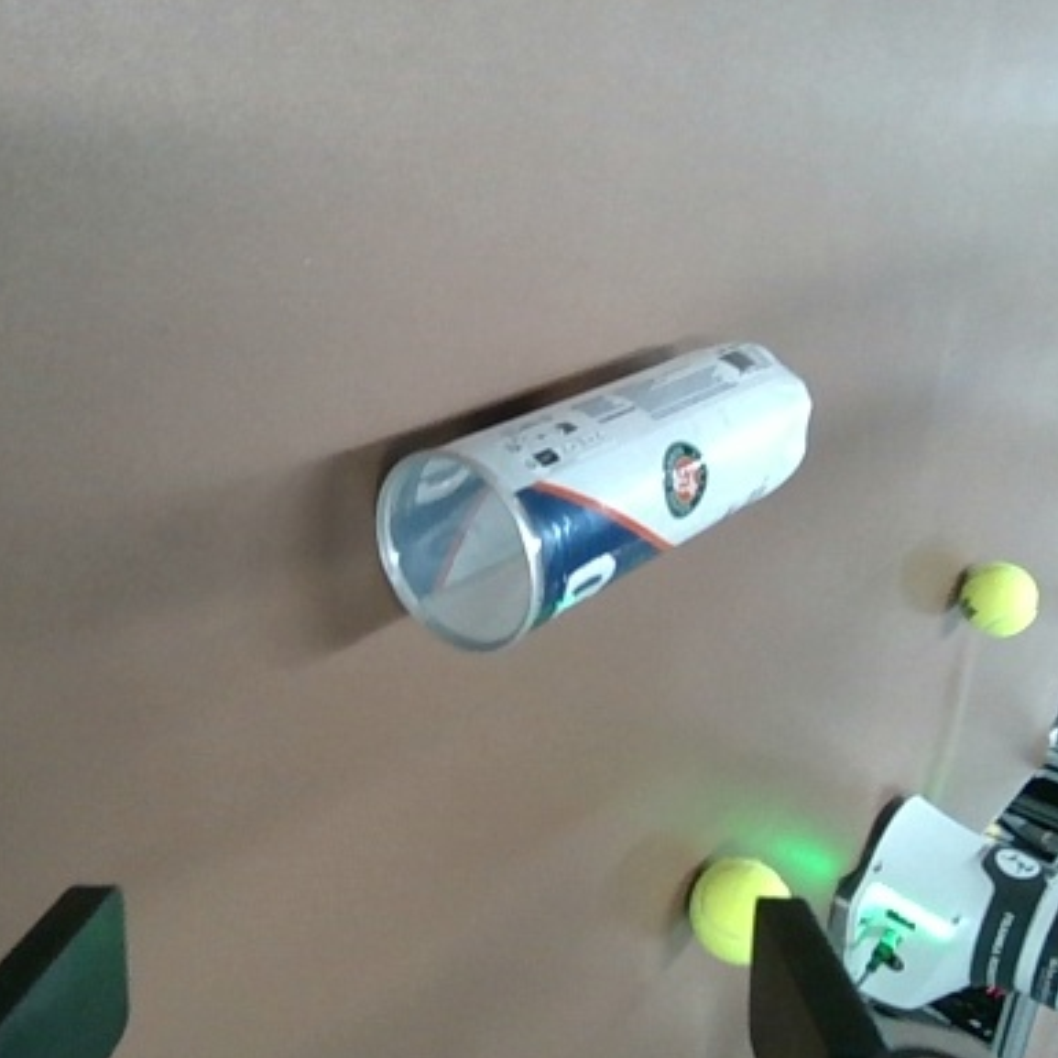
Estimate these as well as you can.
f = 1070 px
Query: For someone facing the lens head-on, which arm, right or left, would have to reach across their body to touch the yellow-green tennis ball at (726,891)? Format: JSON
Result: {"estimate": "right"}
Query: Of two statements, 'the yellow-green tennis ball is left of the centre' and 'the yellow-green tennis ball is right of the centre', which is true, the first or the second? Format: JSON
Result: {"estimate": "the second"}
